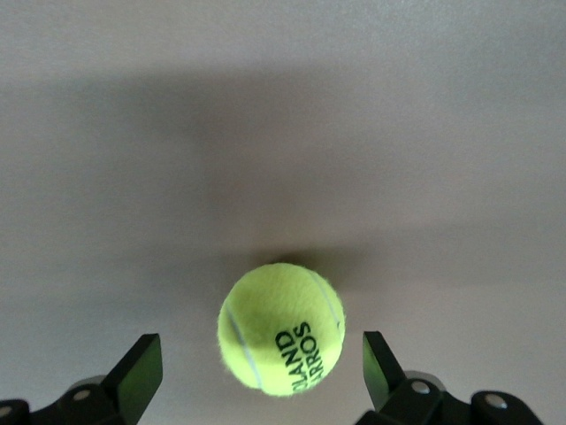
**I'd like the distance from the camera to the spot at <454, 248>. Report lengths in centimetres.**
19.9cm

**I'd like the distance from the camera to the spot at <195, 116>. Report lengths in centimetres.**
17.3cm

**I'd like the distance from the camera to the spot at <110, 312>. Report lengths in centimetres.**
22.9cm

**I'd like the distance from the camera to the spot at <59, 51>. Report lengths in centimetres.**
16.2cm

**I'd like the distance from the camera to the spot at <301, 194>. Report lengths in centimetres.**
18.9cm

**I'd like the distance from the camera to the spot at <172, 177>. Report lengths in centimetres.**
18.7cm

